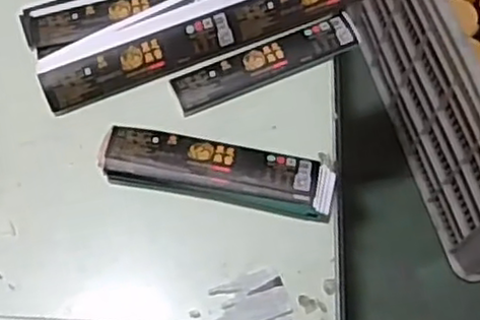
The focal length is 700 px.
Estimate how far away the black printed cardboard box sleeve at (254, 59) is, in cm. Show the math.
Opposite edges: (177, 100), (352, 29)
Physical size ~ 18.0 cm
Size in the image = sqrt((352 - 177)**2 + (100 - 29)**2) = 189 px
Distance = focal length * physical size / size in the image = 700 * 18.0 / 189 = 66.7 cm
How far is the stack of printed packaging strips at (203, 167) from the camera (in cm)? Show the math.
Opposite edges: (101, 149), (334, 193)
Physical size ~ 21.0 cm
Size in the image = sqrt((334 - 101)**2 + (193 - 149)**2) = 237 px
Distance = focal length * physical size / size in the image = 700 * 21.0 / 237 = 62.0 cm
